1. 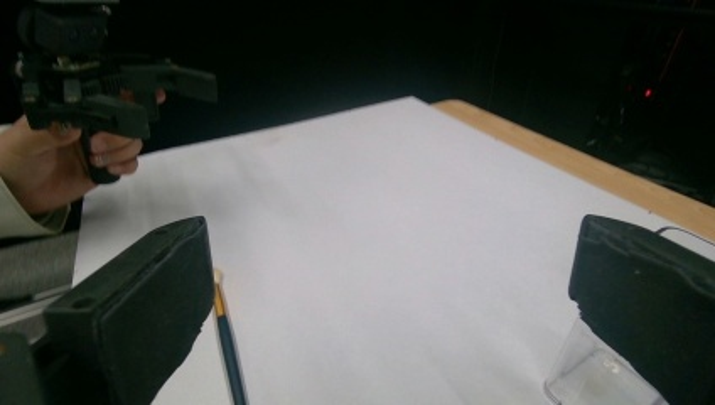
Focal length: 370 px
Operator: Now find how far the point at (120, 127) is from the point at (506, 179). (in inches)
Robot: about 14.7in
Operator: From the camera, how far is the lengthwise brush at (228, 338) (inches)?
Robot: about 9.8in
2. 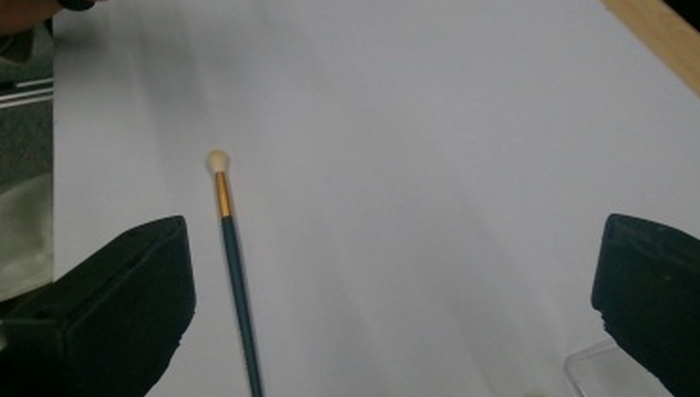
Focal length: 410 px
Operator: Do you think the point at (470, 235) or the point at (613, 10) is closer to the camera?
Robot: the point at (470, 235)
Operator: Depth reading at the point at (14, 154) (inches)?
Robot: about 42.0in
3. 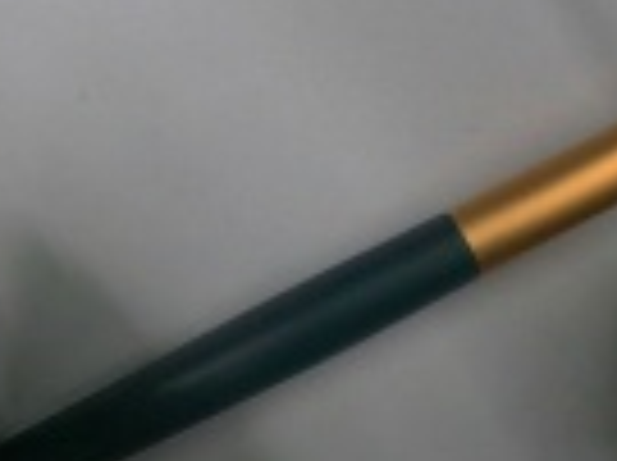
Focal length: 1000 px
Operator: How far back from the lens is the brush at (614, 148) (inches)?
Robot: about 3.8in
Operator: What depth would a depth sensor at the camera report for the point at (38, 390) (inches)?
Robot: about 4.1in
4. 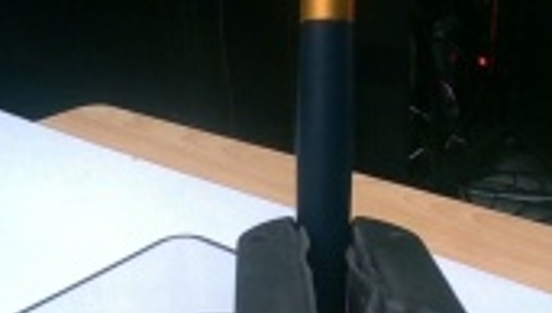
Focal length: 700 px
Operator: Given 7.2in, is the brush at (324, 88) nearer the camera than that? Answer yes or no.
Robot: yes
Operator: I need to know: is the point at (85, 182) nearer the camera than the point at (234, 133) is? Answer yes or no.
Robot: yes
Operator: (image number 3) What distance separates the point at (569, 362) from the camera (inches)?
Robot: about 4.1in
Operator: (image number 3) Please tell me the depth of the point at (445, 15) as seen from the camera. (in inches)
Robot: about 4.0in
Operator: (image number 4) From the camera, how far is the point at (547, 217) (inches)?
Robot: about 66.9in
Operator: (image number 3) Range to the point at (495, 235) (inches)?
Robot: about 3.8in
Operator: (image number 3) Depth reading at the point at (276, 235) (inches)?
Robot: about 4.1in
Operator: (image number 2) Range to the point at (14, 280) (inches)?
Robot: about 10.6in
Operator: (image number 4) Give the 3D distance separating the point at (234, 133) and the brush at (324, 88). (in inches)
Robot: about 59.6in
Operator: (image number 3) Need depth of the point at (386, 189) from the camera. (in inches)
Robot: about 4.1in
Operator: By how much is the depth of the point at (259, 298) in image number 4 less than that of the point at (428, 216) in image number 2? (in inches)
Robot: 7.8in
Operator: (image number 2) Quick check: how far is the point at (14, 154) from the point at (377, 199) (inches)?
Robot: about 47.0in
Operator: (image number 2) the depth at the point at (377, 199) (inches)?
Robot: about 11.0in
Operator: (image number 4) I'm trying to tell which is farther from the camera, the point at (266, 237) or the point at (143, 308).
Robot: the point at (143, 308)
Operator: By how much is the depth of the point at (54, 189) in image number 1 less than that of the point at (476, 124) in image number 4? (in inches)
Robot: 64.6in
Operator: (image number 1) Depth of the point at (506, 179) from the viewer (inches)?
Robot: about 16.4in
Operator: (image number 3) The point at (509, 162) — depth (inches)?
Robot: about 4.1in
